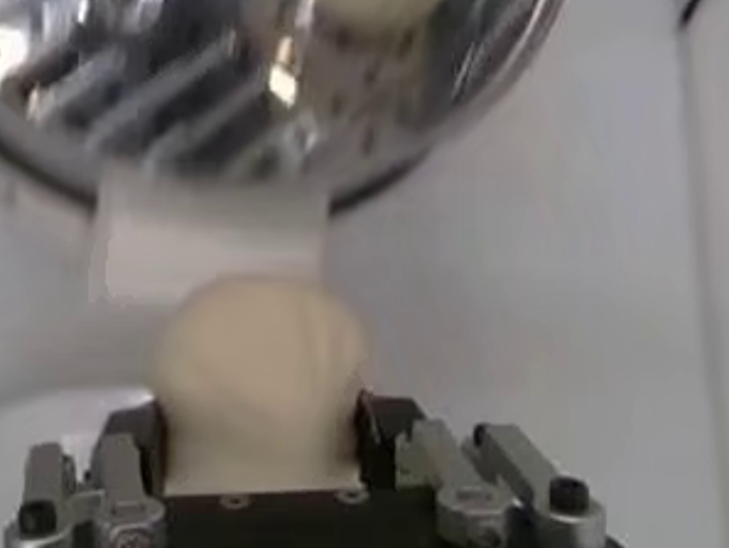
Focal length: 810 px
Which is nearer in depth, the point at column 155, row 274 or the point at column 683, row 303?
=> the point at column 155, row 274
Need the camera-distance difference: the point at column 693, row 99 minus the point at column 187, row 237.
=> 352 mm
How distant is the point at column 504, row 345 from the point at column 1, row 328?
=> 319 mm
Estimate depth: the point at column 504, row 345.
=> 556 mm
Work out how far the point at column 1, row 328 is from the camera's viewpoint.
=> 441 mm
